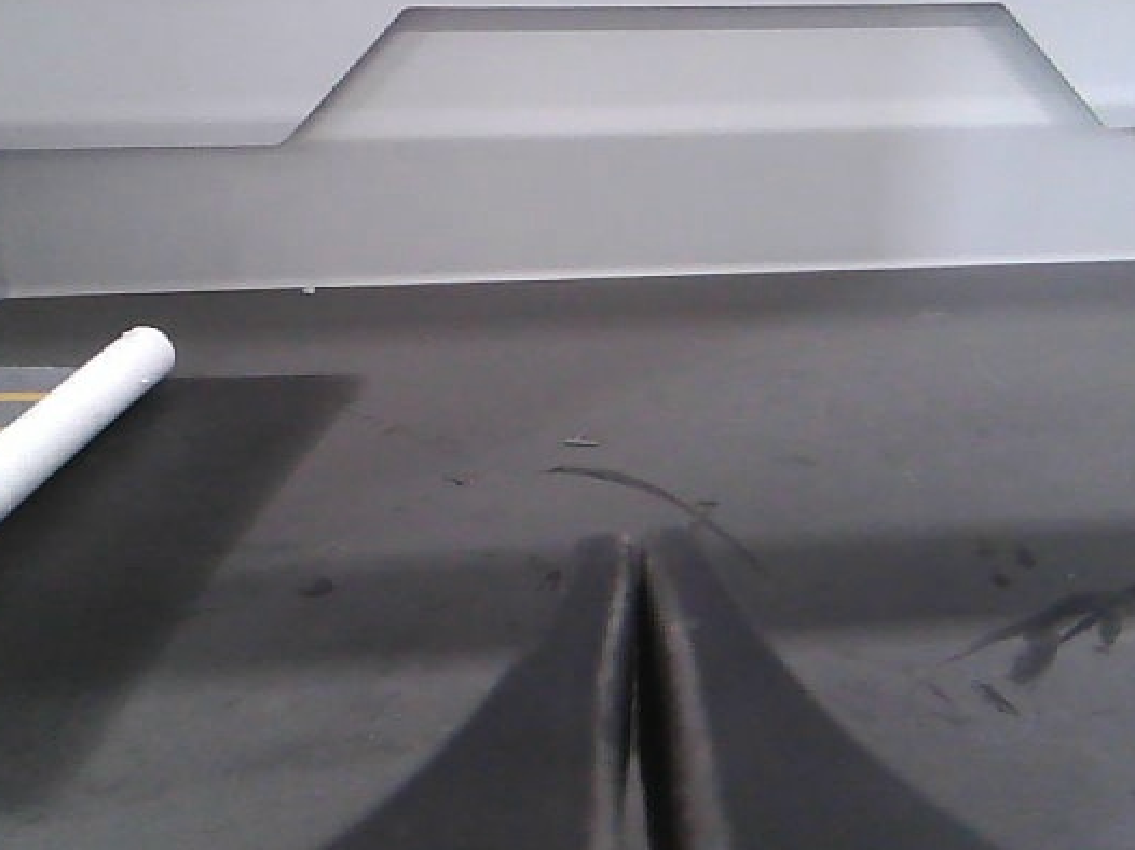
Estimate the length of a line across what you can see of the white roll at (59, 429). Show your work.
Actual span ≈ 3.5 cm
Edge pixels: (36, 404), (79, 452)
Span in pixels = √((79 - 36)² + (452 - 404)²) = 64 px
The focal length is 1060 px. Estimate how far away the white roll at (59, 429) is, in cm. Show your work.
Depth = focal length × actual span / span in pixels = 1060 × 3.5 / 64 = 58.0 cm
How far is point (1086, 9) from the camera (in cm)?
94.9
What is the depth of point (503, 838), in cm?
6.3
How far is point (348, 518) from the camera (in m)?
0.543
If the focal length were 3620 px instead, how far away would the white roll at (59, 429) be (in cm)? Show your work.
Depth = focal length × actual span / span in pixels = 3620 × 3.5 / 64 = 198.0 cm
